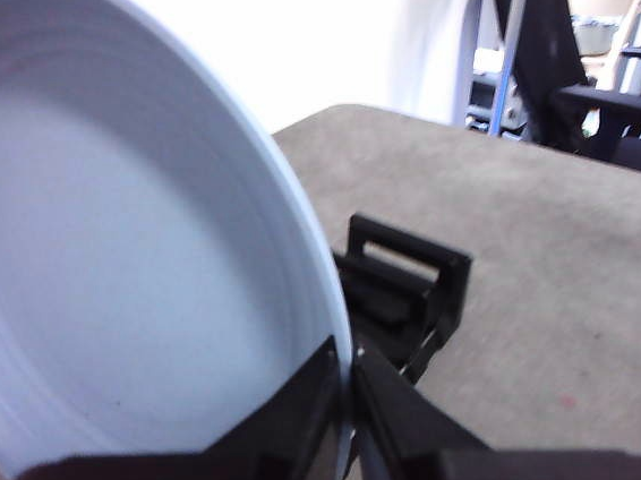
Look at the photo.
Input: Say the depth of the point at (x=527, y=27). Use mm.
Output: 1356 mm.
Input: Between the point at (x=172, y=382) and the point at (x=513, y=387), which is further from where the shot was taken?
Output: The point at (x=513, y=387).
Input: Say whether the point at (x=382, y=310) is located less than 200 mm from the camera that shot this.
Output: No.
Input: Is distance camera to the point at (x=57, y=0) smaller than 310 mm?
Output: Yes.
Input: For this photo, is the point at (x=399, y=337) or the point at (x=124, y=70) closer to the camera?
Output: The point at (x=124, y=70).
Input: Based on this photo, what's the distance between the point at (x=382, y=310) and the point at (x=513, y=387)? Use mm.
Output: 123 mm.
